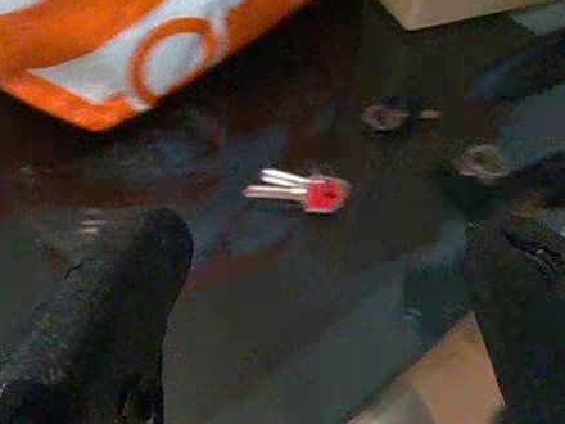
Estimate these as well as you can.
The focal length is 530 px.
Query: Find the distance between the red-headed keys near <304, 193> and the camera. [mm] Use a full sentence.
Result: From the viewpoint of this photo, the red-headed keys near <304, 193> is 288 mm away.
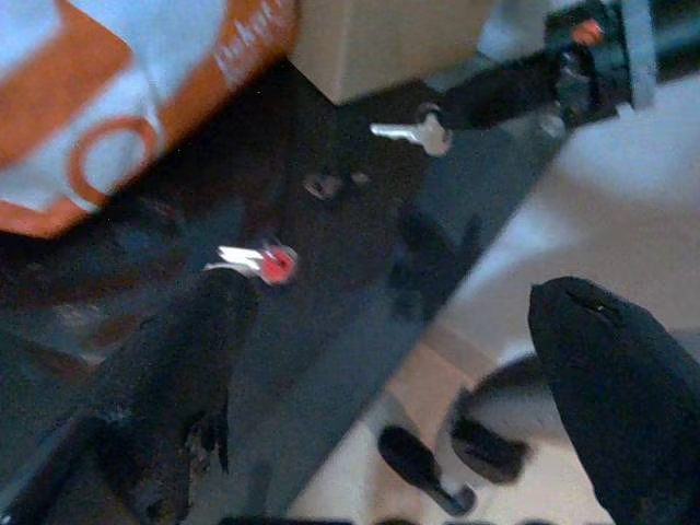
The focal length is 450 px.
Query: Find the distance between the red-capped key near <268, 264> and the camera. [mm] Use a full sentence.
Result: From the viewpoint of this photo, the red-capped key near <268, 264> is 275 mm away.
